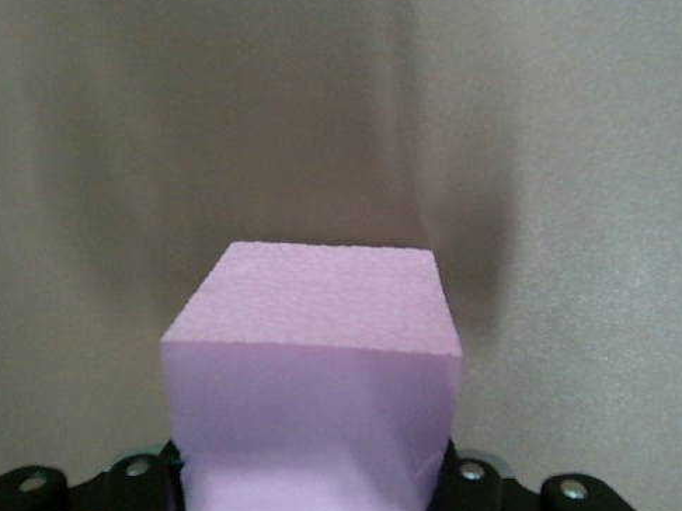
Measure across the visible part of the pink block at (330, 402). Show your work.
Physical size ≈ 5.6 cm
Endpoints: (170, 402), (453, 402)
Apparent size = 453 - 170 = 283 px
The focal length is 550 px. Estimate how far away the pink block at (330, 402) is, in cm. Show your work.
Distance from the camera = focal length * physical size / apparent size = 550 * 5.6 / 283 = 10.9 cm
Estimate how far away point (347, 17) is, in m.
0.15
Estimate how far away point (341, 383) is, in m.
0.10
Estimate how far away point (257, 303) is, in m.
0.12
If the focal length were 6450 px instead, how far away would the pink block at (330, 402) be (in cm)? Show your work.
Distance from the camera = focal length * physical size / apparent size = 6450 * 5.6 / 283 = 127.6 cm
